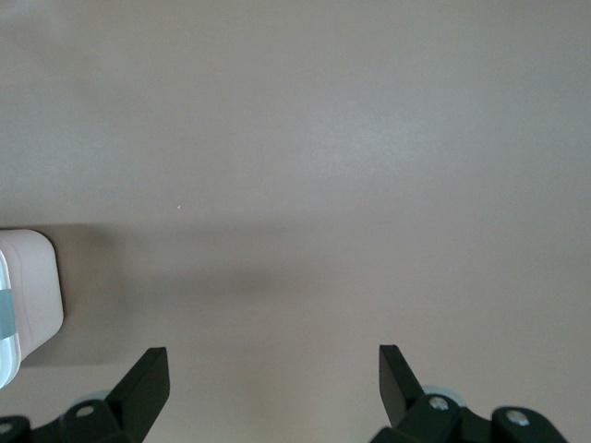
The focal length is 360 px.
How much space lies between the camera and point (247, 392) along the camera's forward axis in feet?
2.102

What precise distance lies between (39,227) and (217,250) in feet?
1.031

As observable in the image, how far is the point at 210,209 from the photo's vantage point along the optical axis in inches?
23.51

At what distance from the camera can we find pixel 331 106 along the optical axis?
1.857ft

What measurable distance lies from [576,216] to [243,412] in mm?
660

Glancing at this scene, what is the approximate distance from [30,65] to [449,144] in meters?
0.688

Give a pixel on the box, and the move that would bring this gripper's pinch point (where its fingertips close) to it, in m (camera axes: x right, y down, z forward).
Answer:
(24, 295), offset (-0.390, 0.047, 0.355)

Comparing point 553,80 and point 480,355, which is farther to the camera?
point 480,355

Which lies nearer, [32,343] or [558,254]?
[32,343]

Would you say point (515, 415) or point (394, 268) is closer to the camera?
point (515, 415)

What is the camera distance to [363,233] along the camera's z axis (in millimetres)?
592

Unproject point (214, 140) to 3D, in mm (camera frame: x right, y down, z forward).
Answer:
(-135, -134, 581)

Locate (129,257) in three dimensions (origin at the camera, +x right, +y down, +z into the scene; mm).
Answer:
(-290, 60, 614)

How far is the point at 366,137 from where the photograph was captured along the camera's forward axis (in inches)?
22.47

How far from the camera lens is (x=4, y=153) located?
23.54 inches

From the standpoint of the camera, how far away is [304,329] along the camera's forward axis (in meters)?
0.620

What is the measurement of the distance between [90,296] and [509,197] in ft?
2.403

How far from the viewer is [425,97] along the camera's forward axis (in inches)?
21.98
